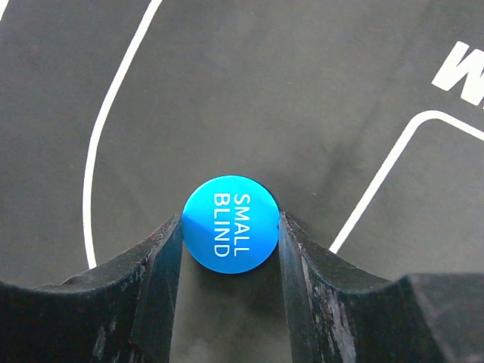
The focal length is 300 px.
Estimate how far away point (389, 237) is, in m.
0.142
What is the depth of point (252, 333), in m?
0.159
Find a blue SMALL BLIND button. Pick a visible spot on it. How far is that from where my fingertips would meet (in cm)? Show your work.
Where the fingertips would meet: at (231, 222), depth ~ 14.9 cm
Blue SMALL BLIND button: at (228, 219), depth ~ 14.3 cm
Forward = object depth - fingertip depth = 14.3 - 14.9 = -0.6 cm
Right of the fingertips ~ -0.1 cm
Down from the fingertips ~ -0.2 cm
Distance = sqrt(forward**2 + right**2 + down**2) = sqrt((-0.6)**2 + (-0.1)**2 + (-0.2)**2) = 0.6 cm
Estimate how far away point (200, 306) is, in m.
0.165
